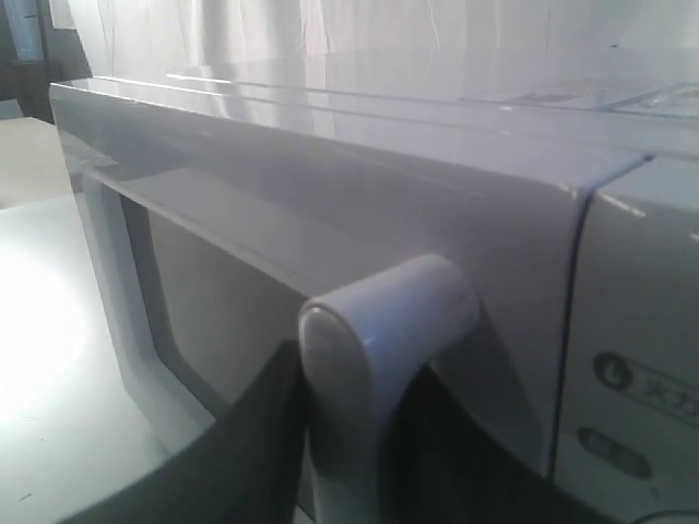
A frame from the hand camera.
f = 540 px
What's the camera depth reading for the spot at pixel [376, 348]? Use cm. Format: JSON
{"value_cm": 8.6}
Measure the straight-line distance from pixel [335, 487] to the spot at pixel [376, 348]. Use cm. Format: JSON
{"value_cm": 3.3}
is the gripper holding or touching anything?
Its pale, rounded finger seems to be against the front of the white appliance, though a firm grip isn't clear.
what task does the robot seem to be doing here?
opening or closing a microwave-like appliance's door
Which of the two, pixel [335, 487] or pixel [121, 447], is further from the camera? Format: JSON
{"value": "pixel [121, 447]"}
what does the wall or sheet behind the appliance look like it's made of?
It looks like thin white fabric or plastic sheeting.
